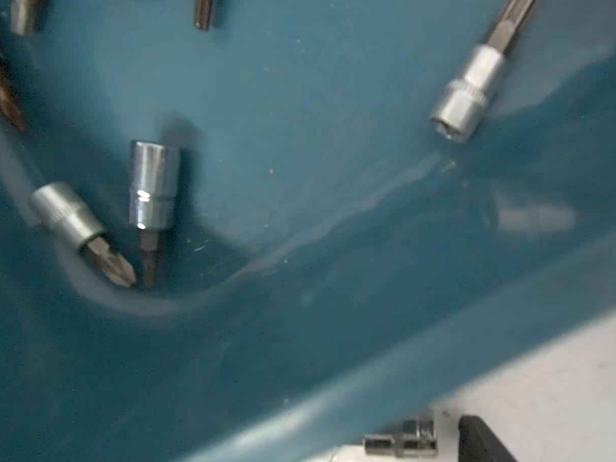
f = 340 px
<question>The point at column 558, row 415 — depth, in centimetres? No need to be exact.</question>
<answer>8 centimetres or so.</answer>
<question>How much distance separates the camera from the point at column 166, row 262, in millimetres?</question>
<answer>106 millimetres or so.</answer>
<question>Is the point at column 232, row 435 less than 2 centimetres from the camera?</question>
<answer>no</answer>
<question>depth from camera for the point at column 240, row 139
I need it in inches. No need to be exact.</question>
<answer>Close to 4 inches.</answer>
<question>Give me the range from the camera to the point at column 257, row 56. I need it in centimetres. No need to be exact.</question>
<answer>Maybe 9 centimetres.</answer>
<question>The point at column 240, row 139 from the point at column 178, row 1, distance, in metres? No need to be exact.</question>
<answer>Around 0.04 metres.</answer>
